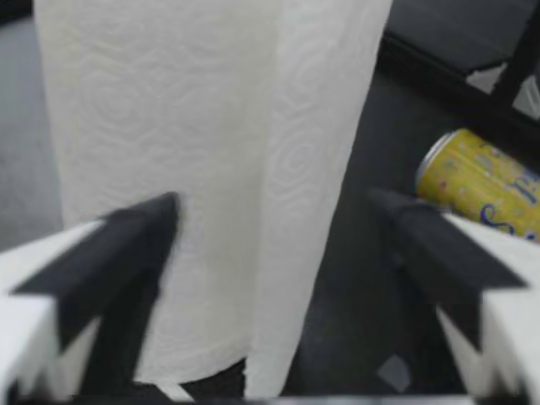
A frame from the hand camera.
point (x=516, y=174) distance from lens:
450 millimeters
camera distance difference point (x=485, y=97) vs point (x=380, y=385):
230 millimeters
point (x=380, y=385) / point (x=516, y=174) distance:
186 millimeters
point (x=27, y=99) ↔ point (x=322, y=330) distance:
327 millimeters
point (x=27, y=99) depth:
535 millimeters
